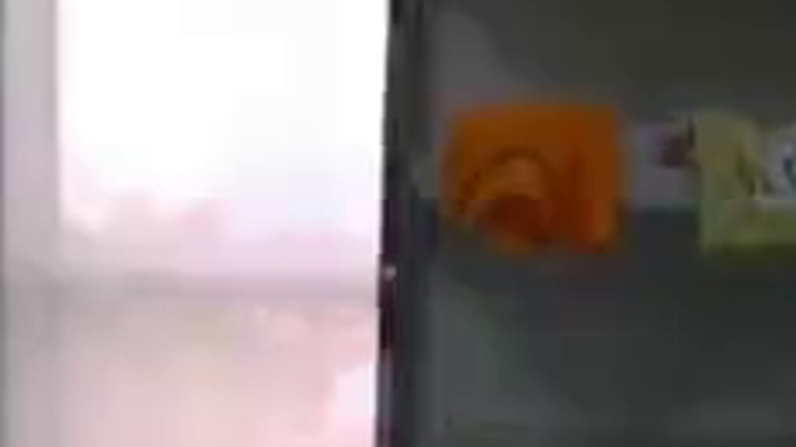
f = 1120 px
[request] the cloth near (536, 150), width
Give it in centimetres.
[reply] 18.4 centimetres
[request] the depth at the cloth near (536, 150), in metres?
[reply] 1.138 metres
